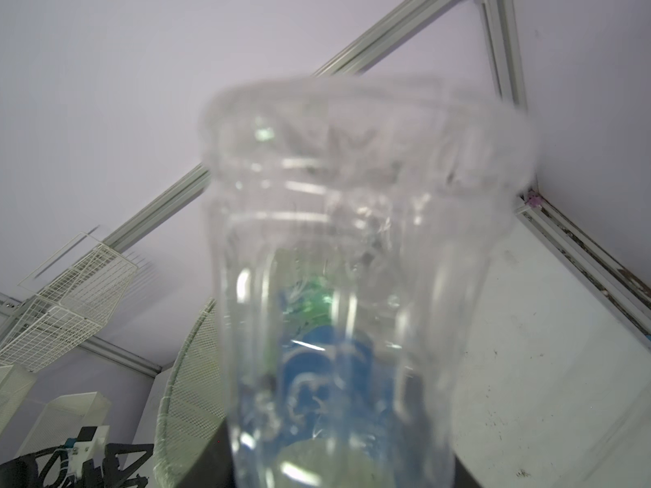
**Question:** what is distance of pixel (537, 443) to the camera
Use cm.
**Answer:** About 34.9 centimeters

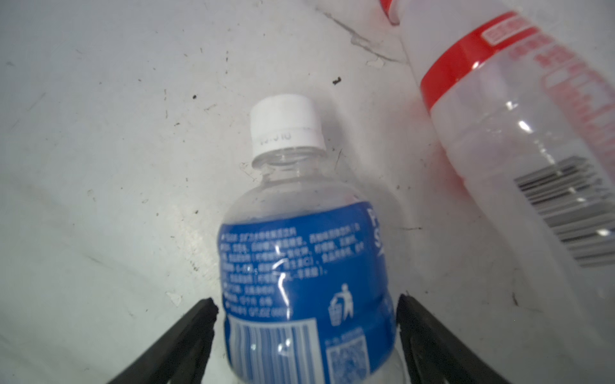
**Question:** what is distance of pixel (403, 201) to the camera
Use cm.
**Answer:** About 12.4 centimeters

